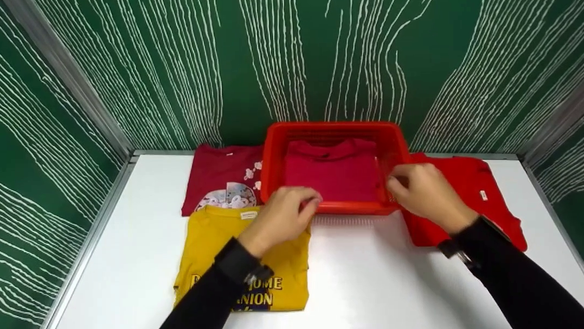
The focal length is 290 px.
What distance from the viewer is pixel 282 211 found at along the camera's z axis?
50.4cm

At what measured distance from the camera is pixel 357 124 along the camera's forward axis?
0.778 m

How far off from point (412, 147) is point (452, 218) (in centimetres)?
42.1

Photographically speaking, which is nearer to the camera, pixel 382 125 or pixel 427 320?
pixel 427 320

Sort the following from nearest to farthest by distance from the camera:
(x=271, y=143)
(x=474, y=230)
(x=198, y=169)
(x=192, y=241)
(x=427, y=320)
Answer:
(x=474, y=230)
(x=427, y=320)
(x=192, y=241)
(x=271, y=143)
(x=198, y=169)

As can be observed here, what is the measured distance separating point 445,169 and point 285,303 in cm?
54.3

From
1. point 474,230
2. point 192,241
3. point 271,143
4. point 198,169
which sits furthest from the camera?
point 198,169

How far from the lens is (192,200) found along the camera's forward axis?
2.442 ft

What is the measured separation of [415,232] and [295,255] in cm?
28.0

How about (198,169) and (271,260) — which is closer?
(271,260)

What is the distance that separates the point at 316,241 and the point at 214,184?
1.038 ft

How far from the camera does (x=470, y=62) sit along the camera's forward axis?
634 mm

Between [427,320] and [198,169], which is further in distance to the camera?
[198,169]

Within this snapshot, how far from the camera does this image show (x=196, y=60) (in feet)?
2.125

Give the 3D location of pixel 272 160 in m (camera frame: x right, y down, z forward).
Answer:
(-0.050, -0.010, 0.720)

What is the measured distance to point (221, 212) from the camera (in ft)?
2.313

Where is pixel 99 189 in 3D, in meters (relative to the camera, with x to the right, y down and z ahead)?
(-0.563, 0.072, 0.807)

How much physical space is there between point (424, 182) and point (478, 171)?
1.247 ft

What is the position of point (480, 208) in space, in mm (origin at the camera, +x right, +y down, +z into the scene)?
(458, 108, 715)

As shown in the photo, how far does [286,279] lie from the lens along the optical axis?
60.4 centimetres

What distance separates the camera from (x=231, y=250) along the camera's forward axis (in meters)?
0.477

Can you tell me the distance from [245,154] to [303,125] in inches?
7.48

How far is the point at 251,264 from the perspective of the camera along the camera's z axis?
0.480 metres
